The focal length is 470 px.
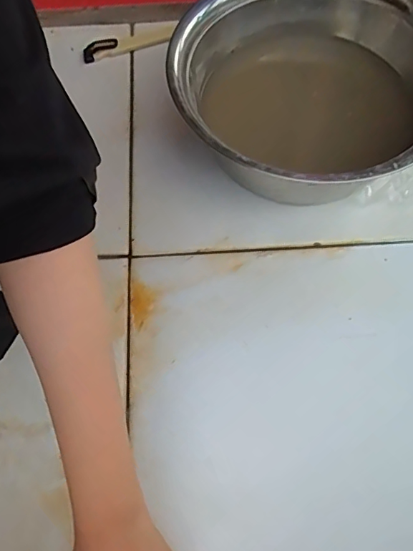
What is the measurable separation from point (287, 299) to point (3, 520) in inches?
12.18

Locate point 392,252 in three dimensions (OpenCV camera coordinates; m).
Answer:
(0.180, -0.021, 0.463)

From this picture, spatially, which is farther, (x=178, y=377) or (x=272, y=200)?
(x=272, y=200)

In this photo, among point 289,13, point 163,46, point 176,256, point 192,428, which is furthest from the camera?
point 163,46

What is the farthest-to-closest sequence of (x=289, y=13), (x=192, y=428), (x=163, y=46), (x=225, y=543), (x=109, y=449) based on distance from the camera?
(x=163, y=46) > (x=289, y=13) > (x=192, y=428) > (x=225, y=543) > (x=109, y=449)

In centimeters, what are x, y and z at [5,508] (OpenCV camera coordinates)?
(-16.3, 18.9, 36.0)

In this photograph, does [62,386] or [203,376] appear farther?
[203,376]

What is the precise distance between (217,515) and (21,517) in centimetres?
15.8

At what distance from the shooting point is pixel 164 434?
1.262 ft

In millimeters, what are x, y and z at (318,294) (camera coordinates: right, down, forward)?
(106, 19, 448)

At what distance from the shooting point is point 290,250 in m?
0.465

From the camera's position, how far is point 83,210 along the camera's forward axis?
0.293m

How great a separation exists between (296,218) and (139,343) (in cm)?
19.8

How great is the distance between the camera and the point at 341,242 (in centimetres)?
46.7

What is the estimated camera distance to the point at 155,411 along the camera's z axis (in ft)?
1.294

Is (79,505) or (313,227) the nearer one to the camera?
(79,505)

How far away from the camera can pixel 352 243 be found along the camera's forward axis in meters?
0.470

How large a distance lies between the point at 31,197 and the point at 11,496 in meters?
0.258

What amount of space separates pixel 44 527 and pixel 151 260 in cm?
25.2

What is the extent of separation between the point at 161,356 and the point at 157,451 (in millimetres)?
86

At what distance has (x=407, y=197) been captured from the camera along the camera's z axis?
48.2 centimetres

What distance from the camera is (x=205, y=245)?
471 millimetres

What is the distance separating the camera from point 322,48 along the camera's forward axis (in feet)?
1.878
